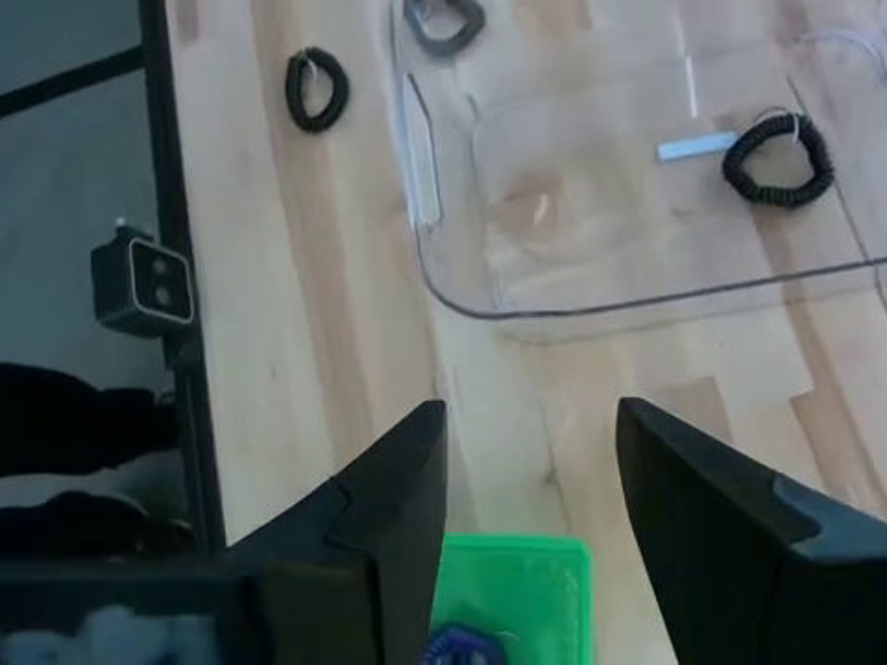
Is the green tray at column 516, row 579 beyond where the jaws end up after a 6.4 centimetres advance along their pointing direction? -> Yes.
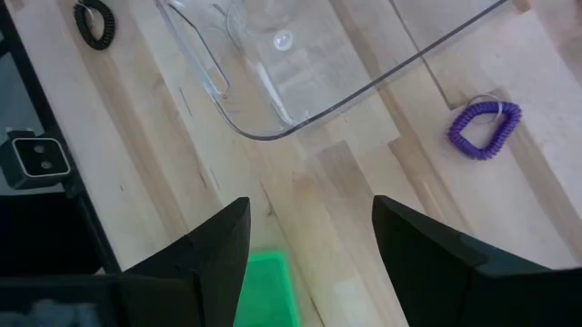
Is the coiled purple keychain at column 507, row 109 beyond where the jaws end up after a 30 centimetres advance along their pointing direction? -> No.
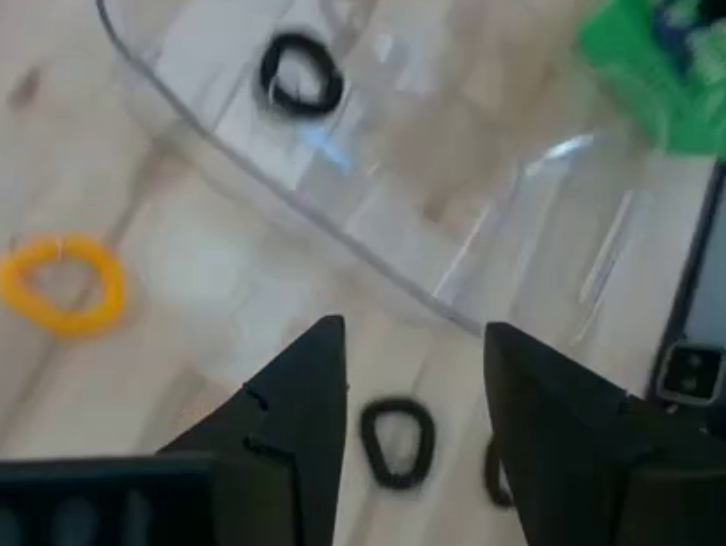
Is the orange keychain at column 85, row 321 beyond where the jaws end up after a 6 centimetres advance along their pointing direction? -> Yes.
